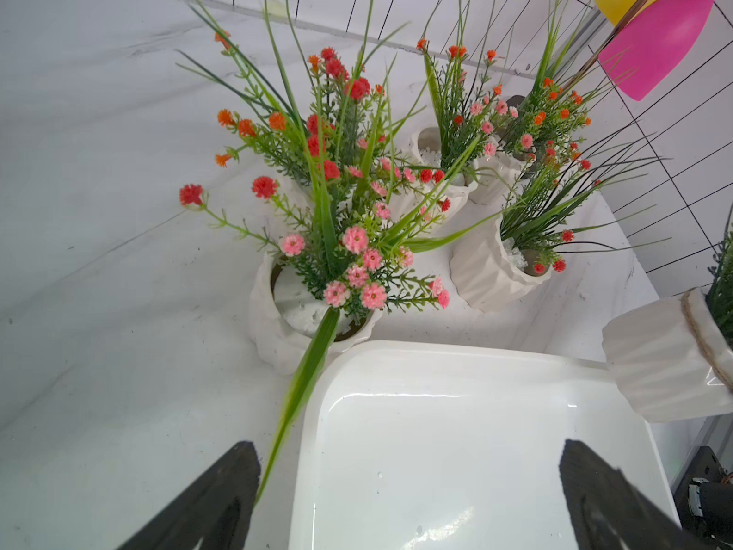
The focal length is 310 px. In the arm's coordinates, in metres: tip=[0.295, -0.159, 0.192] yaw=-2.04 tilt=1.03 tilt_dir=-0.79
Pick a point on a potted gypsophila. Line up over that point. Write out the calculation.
Potted gypsophila: at (685, 349)
Going straight down, the gripper lands at: (292, 453)
Error right in the image ≈ 0.247 m
Error up in the image ≈ 0.064 m
Image right, in the arm's axes = (cos(yaw), sin(yaw)) = (cos(-2.04), sin(-2.04)) = (-0.452, -0.892)
Image up, in the arm's axes = (-sin(yaw), cos(yaw)) = (0.892, -0.452)
Move = error right * image right + error up * image up = 0.247 * (-0.452, -0.892) + 0.064 * (0.892, -0.452) = (-0.055, -0.249) m
Target = tip + move = (0.295, -0.159) + (-0.055, -0.249) = (0.240, -0.408) m
Distance to move = sqrt((-0.055)^2 + (-0.249)^2) = 0.255 m
Lined up before the move (within 0.02 m)? 0.255 >= 0.02, so no
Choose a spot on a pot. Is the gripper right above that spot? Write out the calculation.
Pot: at (669, 384)
Going straight down, the gripper lands at: (292, 453)
Error right in the image ≈ 0.253 m
Error up in the image ≈ 0.044 m
Image right, in the arm's axes = (cos(yaw), sin(yaw)) = (cos(-2.04), sin(-2.04)) = (-0.452, -0.892)
Image up, in the arm's axes = (-sin(yaw), cos(yaw)) = (0.892, -0.452)
Move = error right * image right + error up * image up = 0.253 * (-0.452, -0.892) + 0.044 * (0.892, -0.452) = (-0.075, -0.246) m
Target = tip + move = (0.295, -0.159) + (-0.075, -0.246) = (0.220, -0.405) m
Distance to move = sqrt((-0.075)^2 + (-0.246)^2) = 0.257 m
Lined up (within 0.02 m)? 0.257 >= 0.02, so no
